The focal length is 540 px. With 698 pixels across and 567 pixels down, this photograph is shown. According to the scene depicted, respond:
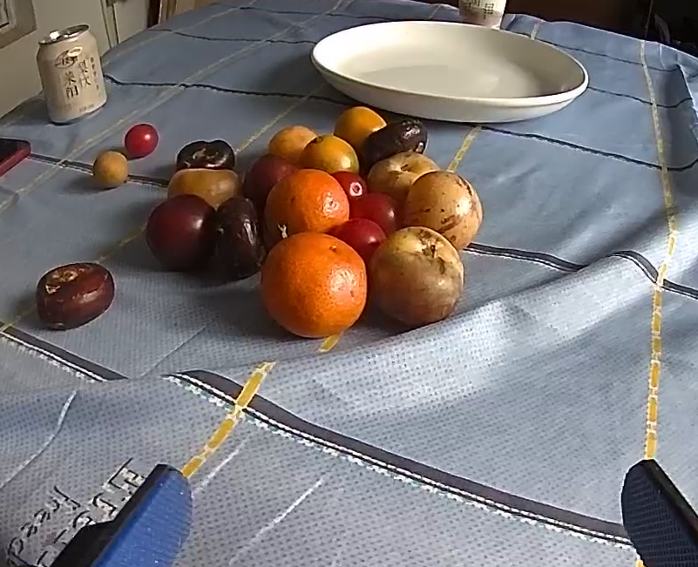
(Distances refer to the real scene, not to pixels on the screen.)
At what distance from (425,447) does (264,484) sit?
0.061m

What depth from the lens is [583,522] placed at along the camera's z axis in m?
0.163

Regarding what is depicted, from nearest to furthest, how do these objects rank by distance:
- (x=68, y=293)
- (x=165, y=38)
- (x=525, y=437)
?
(x=525, y=437)
(x=68, y=293)
(x=165, y=38)

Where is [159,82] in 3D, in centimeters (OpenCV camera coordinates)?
(-21.4, -22.3, 54.0)

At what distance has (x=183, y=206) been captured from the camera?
0.272m

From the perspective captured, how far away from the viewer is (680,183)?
35.2 centimetres

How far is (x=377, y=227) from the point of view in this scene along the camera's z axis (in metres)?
0.269

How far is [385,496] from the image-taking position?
0.565 ft

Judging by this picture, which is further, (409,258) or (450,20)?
(450,20)

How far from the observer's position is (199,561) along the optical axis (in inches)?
5.73

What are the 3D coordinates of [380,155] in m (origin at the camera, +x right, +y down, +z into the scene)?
(0.019, -0.080, 0.329)

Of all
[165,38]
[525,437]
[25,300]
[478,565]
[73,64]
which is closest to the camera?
[478,565]

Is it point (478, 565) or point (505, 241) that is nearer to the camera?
point (478, 565)

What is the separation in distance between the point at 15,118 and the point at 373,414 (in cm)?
55.0

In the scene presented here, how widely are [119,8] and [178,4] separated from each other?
0.201 metres

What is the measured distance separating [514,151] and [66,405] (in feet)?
1.127

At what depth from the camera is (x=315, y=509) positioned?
0.542 feet

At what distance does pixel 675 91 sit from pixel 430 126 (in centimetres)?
34.0

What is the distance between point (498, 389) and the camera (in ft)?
0.711

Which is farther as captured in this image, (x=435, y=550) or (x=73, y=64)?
(x=73, y=64)

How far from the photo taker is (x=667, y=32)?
3.614 ft

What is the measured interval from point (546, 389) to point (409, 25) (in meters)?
0.481

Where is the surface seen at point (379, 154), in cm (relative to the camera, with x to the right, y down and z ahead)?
(1.8, -8.1, 32.9)
